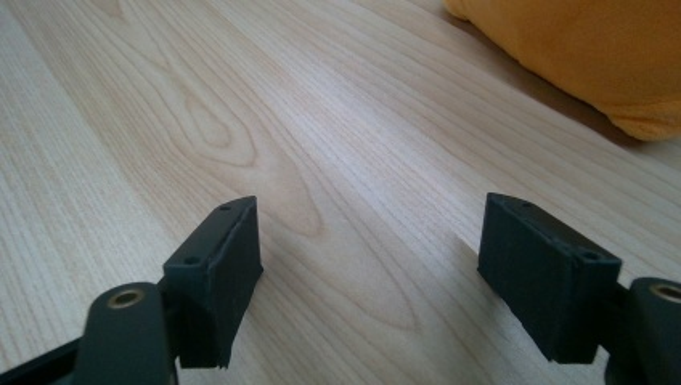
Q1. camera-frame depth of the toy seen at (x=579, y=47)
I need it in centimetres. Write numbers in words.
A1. eleven centimetres

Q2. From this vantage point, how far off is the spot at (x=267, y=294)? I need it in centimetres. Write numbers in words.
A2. ten centimetres

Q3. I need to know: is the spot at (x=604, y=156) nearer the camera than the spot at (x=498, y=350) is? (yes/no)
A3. no

